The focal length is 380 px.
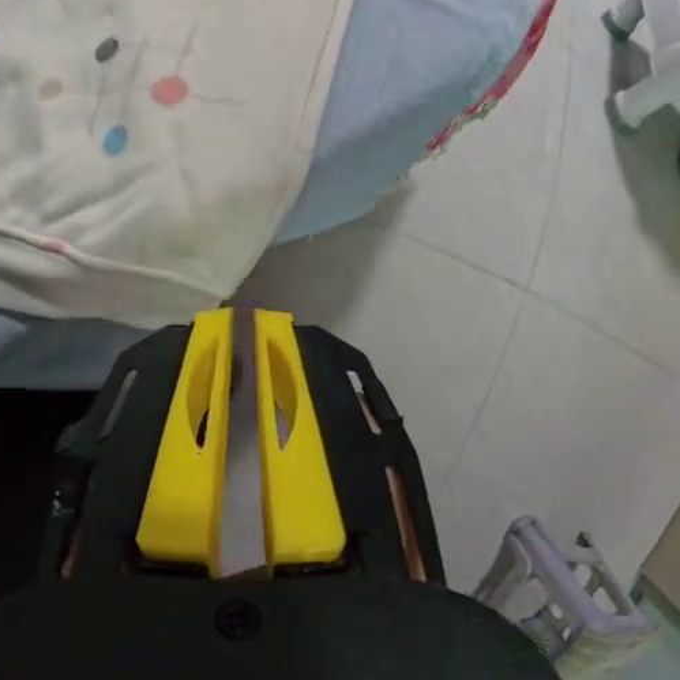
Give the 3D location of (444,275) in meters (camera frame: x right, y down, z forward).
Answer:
(0.266, -0.157, 0.947)

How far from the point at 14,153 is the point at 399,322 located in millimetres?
867

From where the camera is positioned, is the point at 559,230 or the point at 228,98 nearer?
the point at 228,98

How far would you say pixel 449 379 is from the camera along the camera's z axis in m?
0.97

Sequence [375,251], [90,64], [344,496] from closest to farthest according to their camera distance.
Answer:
[344,496] < [90,64] < [375,251]

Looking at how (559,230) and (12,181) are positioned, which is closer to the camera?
(12,181)

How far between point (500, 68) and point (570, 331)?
98.6 centimetres

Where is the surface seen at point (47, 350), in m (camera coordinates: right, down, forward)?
(-0.209, 0.008, 0.219)

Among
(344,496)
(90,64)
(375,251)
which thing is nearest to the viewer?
(344,496)

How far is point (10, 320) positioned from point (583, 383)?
1.26 meters

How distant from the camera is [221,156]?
16.6 cm

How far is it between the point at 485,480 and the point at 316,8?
1114 millimetres

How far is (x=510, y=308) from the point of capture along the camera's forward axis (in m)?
0.97

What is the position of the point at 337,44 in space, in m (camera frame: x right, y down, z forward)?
(0.007, -0.154, 0.167)

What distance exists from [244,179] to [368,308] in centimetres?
77.8

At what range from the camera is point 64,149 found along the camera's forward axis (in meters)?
0.16

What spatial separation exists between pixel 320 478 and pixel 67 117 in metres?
0.23

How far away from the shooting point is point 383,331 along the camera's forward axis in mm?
949

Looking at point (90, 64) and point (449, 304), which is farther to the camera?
point (449, 304)

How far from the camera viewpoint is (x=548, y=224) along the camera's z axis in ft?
3.16

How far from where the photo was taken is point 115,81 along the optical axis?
15.7 centimetres

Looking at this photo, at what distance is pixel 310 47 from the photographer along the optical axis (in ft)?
0.54

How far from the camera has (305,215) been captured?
216 mm
